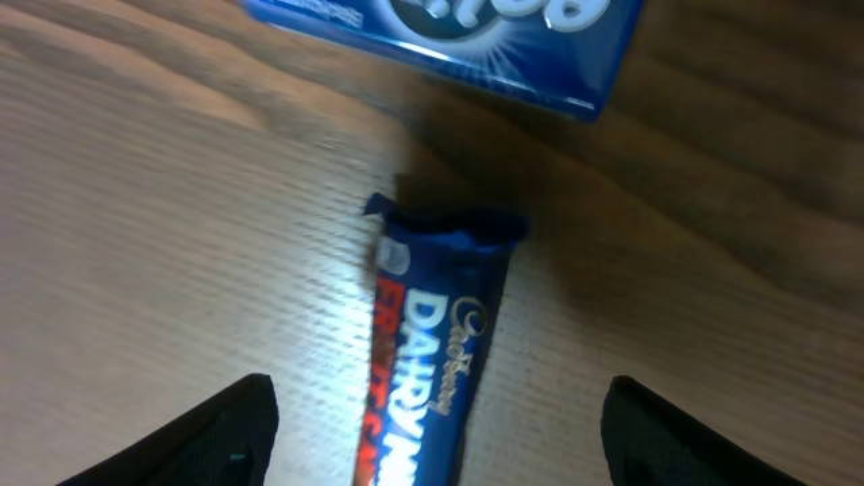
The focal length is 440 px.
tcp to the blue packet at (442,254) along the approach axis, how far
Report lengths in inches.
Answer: Roughly 0.8 inches
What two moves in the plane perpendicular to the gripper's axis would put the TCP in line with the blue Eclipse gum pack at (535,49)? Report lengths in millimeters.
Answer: Right 20 millimeters / up 69 millimeters
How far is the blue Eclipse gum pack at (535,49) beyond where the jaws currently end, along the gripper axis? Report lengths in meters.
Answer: Roughly 0.021 meters
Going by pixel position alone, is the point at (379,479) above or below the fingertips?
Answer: Below
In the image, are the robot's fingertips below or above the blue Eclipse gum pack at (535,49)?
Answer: Below
